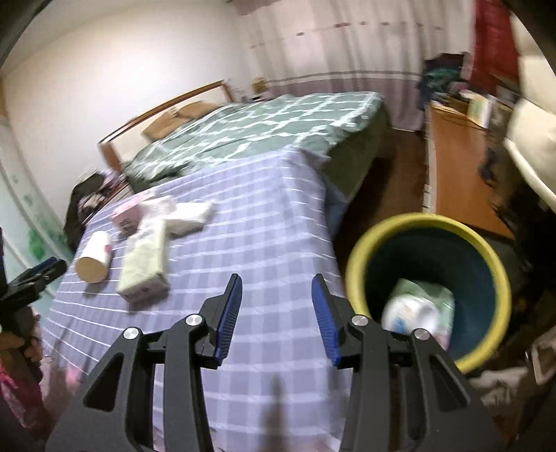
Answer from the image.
How far away does the cup @ (94,257) sit from the point where this was shot? About 10.1 in
The point at (131,163) is how far from the camera? About 68.8 in
Who's farther from the camera here, the point at (207,283) or the point at (262,67)? The point at (262,67)
